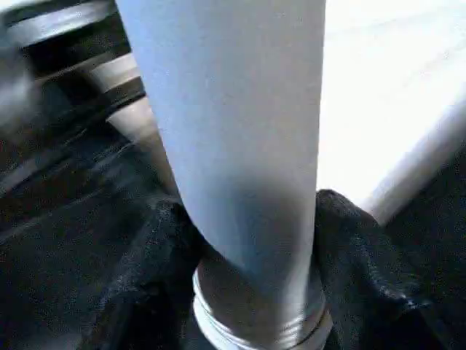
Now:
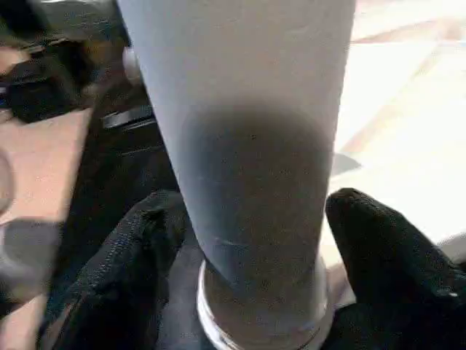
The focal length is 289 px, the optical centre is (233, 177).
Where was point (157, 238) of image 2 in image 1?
on the gripper
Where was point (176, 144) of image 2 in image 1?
moved
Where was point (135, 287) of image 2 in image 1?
on the gripper
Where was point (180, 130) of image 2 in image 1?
moved
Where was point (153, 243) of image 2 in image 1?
on the gripper
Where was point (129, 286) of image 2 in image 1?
on the gripper
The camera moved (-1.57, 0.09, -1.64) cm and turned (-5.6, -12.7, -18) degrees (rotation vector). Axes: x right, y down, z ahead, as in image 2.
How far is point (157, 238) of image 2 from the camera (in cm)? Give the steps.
Same point in image 1: it moves with the camera, so can't triangulate
Estimated depth ≈ 7.8 cm
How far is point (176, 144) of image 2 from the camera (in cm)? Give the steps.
Same point in image 1: it moved, so can't triangulate
Estimated depth ≈ 6.8 cm
